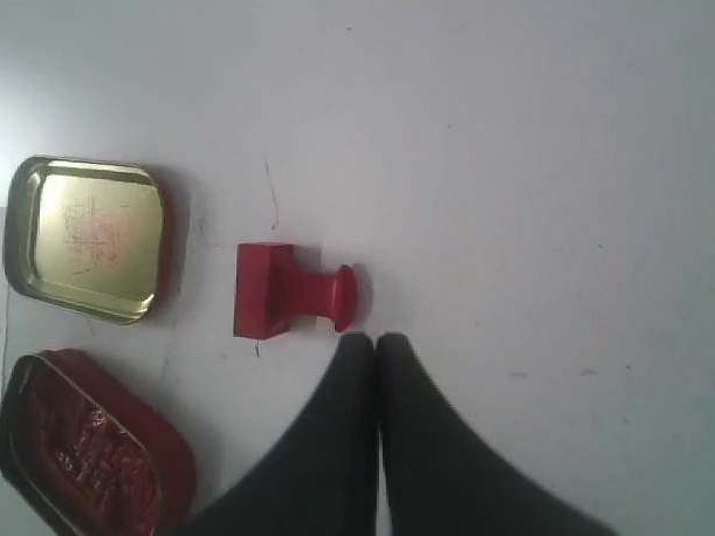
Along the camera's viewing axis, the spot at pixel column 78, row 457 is 13.1 inches out.
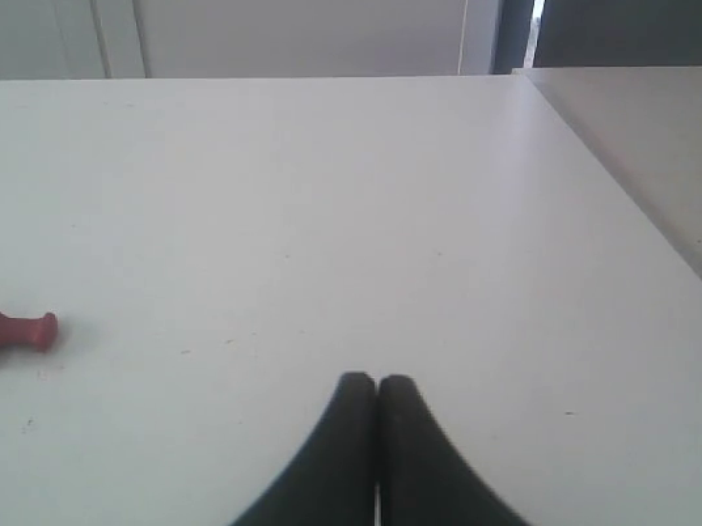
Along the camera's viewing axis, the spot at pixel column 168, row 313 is 15.4 inches out.
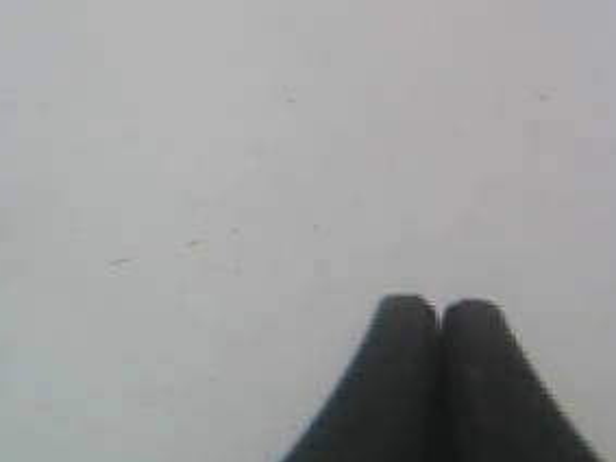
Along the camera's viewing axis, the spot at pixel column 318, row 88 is 17.5 inches out.
